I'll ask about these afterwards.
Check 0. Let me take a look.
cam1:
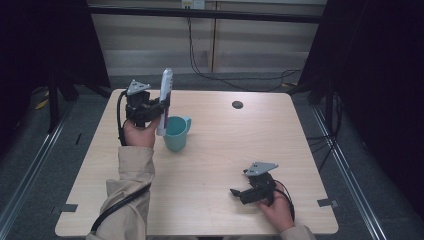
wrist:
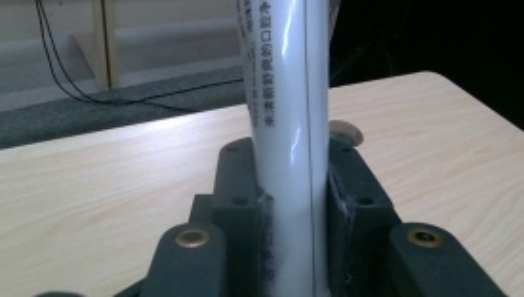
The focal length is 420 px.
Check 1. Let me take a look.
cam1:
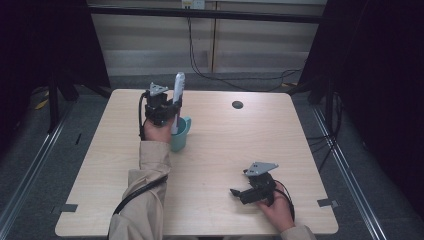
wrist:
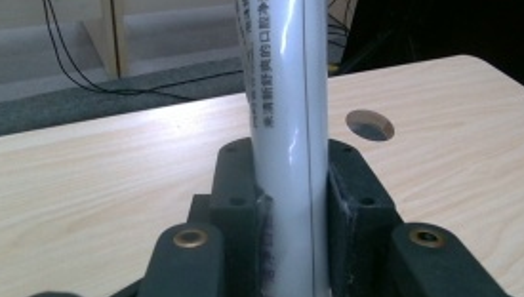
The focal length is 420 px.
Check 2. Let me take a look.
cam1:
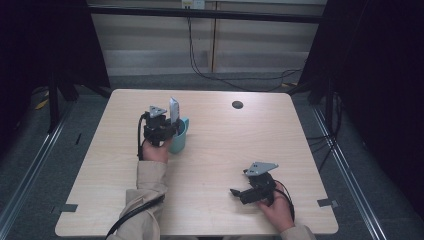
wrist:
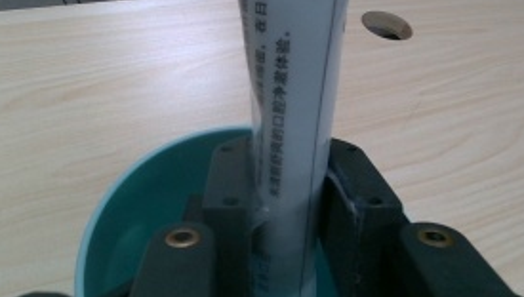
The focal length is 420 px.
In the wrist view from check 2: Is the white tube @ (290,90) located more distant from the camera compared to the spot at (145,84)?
No
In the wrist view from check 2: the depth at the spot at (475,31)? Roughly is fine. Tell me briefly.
The depth of the spot at (475,31) is 40 centimetres.
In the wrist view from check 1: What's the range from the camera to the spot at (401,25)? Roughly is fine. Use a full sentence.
The image puts the spot at (401,25) at a depth of 131 centimetres.
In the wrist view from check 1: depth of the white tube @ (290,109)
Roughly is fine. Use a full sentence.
The distance from the camera to the white tube @ (290,109) is 8 centimetres.
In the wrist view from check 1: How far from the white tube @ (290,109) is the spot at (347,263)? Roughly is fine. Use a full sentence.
The estimated distance from the white tube @ (290,109) to the spot at (347,263) is 3 centimetres.
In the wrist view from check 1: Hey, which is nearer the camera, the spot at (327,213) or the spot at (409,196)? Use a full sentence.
Comparing the spot at (327,213) with the spot at (409,196), the nearer to the camera is the spot at (327,213).
